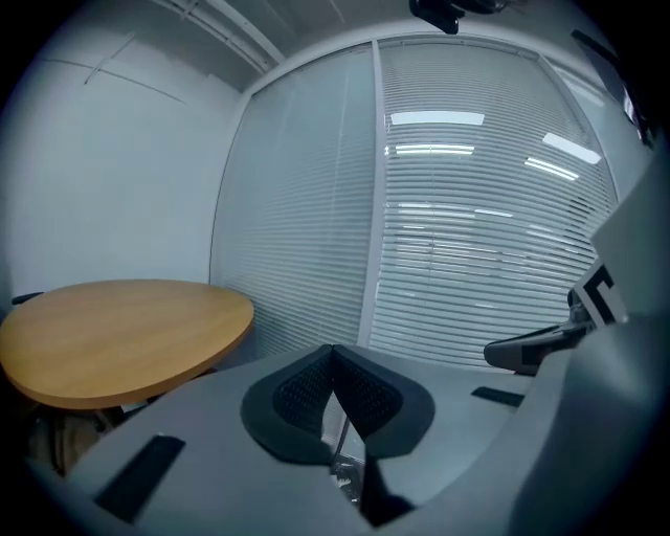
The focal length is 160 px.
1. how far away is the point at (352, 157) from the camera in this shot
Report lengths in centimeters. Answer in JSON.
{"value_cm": 47.5}
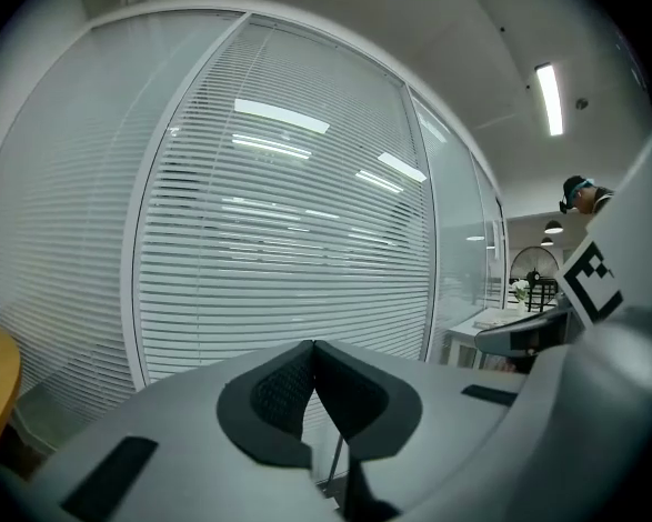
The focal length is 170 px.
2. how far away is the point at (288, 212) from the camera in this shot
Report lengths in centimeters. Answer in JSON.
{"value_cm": 37.0}
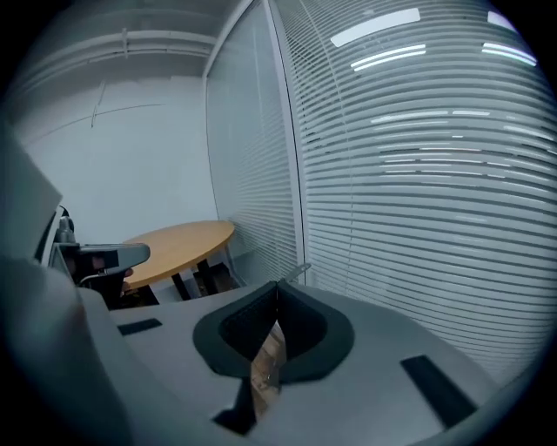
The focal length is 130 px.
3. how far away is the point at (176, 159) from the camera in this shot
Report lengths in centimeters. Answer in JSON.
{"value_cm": 91.3}
